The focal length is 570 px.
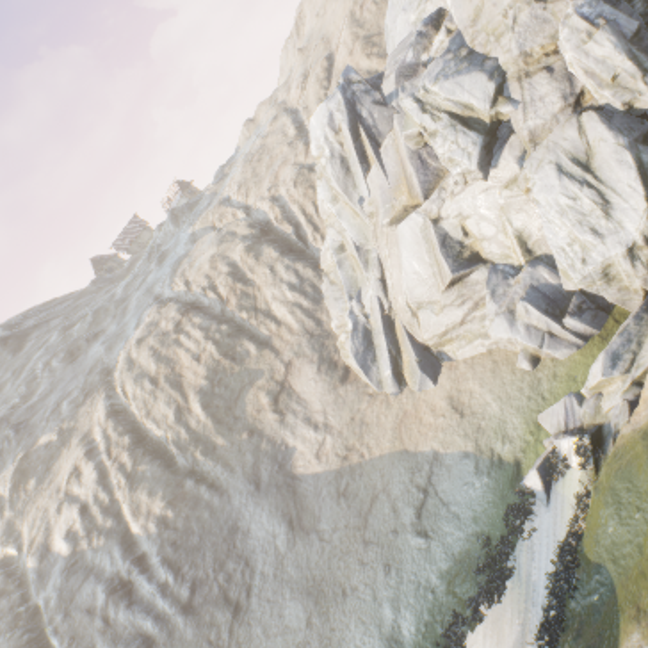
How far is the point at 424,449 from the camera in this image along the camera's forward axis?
2545 cm

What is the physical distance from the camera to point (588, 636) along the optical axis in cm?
1488

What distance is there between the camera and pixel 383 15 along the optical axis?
40.8 meters

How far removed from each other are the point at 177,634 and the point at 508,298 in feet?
73.2

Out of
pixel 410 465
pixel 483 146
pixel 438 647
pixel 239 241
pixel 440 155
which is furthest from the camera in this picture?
pixel 239 241

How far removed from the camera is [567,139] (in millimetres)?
19196

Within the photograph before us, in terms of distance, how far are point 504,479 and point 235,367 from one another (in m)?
22.2

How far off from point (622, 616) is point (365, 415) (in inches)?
656

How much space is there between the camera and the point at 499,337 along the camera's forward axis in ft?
76.0

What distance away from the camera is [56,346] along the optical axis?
74127mm

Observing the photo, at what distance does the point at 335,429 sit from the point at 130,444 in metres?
18.0

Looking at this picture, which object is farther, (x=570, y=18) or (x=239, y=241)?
(x=239, y=241)

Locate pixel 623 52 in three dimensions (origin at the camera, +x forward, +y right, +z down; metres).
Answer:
(16.15, 9.65, -8.71)

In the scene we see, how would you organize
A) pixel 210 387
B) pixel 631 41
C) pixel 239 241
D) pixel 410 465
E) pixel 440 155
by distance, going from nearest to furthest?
pixel 631 41, pixel 440 155, pixel 410 465, pixel 210 387, pixel 239 241

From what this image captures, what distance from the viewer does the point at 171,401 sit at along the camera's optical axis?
41756 millimetres

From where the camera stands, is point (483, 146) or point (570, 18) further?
point (483, 146)

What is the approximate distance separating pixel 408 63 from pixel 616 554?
72.6ft

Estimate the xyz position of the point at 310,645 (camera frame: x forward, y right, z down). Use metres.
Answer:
(25.47, -0.27, 12.59)

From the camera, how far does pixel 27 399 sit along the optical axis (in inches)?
2586

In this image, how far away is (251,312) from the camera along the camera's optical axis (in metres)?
40.7

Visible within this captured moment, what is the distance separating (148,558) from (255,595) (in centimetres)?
845

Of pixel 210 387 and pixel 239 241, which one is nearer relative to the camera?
pixel 210 387

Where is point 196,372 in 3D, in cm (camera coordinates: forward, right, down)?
(4155, -839, 298)
